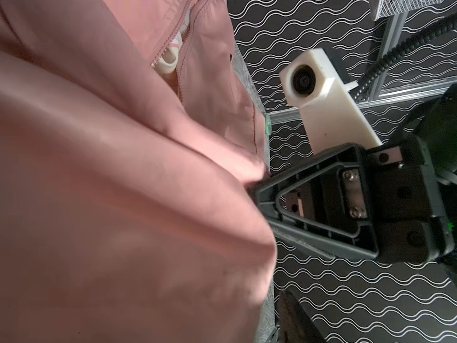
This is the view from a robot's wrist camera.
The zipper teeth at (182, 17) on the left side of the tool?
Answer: yes
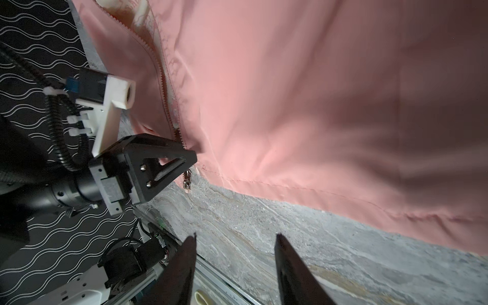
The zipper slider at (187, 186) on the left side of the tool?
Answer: yes
